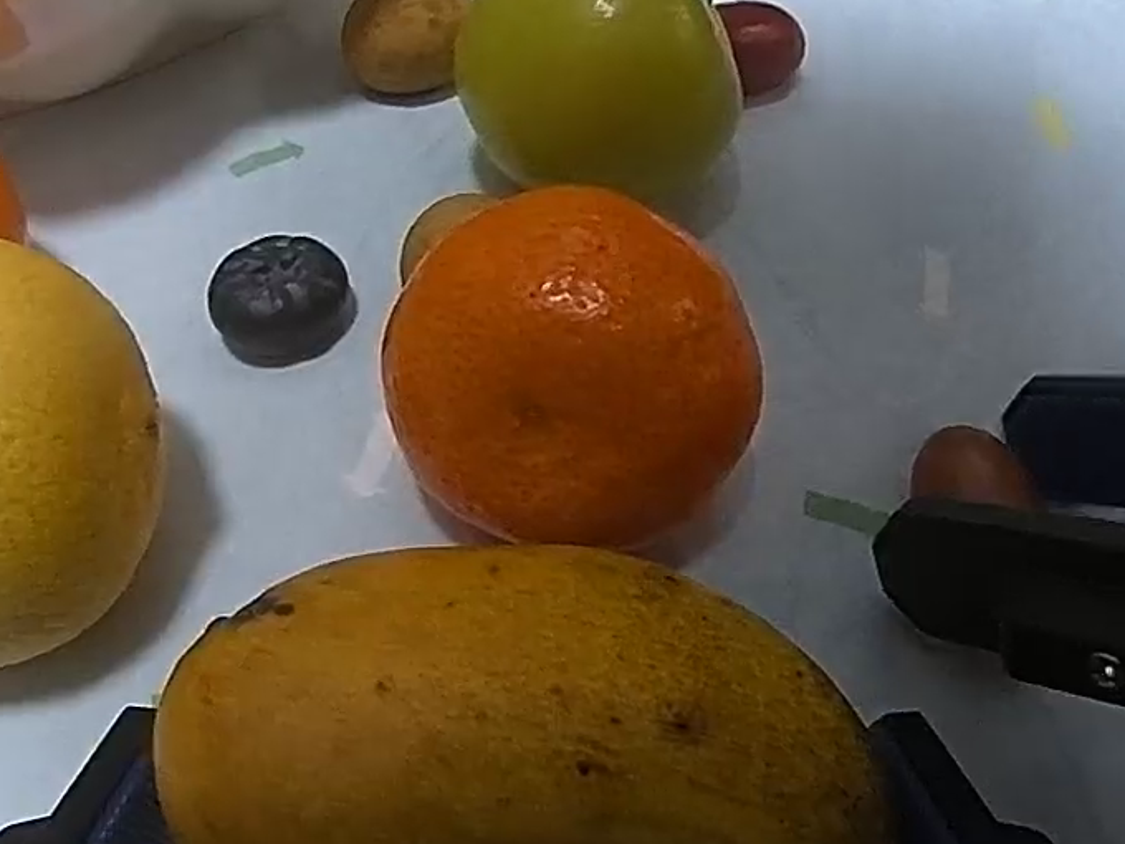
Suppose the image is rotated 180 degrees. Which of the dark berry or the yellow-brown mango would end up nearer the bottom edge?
The dark berry
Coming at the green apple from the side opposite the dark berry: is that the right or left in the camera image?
Right
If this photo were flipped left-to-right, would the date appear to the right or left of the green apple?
Left
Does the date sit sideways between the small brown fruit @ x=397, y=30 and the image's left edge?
No
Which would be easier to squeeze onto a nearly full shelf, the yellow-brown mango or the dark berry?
The dark berry
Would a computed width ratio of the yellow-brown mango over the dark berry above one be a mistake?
No
